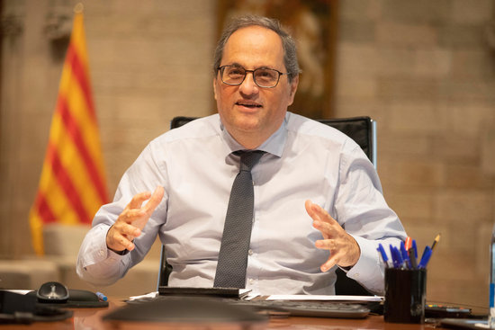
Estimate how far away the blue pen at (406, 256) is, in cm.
395.8
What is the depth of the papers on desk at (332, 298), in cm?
406.8
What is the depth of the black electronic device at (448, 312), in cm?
397.2
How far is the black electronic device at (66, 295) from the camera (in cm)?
398.7
